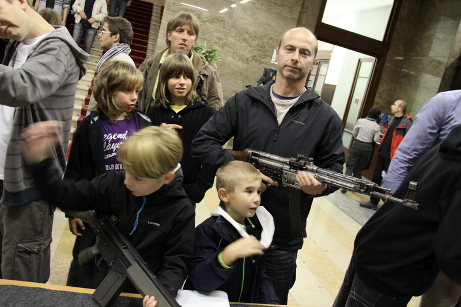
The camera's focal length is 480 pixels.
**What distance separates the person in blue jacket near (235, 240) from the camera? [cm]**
167.3 centimetres

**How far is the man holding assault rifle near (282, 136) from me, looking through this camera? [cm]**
185.9 centimetres

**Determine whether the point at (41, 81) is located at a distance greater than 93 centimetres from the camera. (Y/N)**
Y

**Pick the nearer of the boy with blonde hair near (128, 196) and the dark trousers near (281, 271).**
The boy with blonde hair

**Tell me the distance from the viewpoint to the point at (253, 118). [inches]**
74.3 inches

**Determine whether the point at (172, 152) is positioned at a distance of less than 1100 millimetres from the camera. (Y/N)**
N

